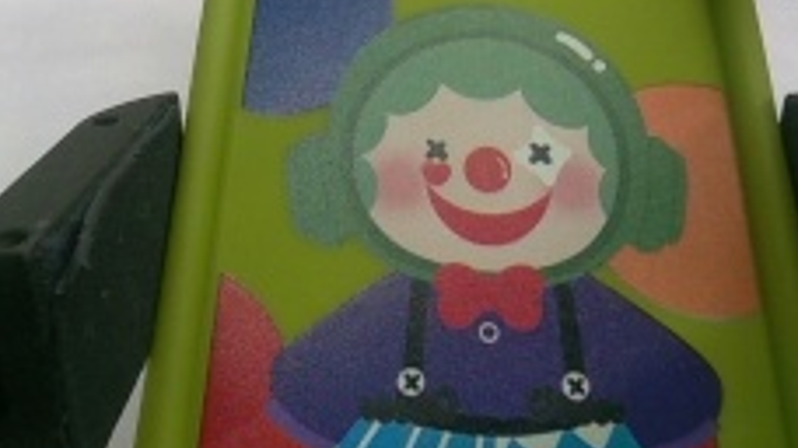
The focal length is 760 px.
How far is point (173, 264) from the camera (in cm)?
8.0
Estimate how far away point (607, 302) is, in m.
0.079
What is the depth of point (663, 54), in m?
0.092
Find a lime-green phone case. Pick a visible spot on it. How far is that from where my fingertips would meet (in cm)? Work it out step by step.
Where the fingertips would meet: at (468, 173), depth ≈ 11.2 cm
Lime-green phone case: at (488, 344), depth ≈ 7.8 cm
Ahead = object depth - fingertip depth = 7.8 - 11.2 = -3.4 cm
Right of the fingertips ≈ -0.1 cm
Down from the fingertips ≈ 1.6 cm
Distance = sqrt(ahead^2 + right^2 + down^2) = sqrt((-3.4)^2 + (-0.1)^2 + 1.6^2) = 3.8 cm
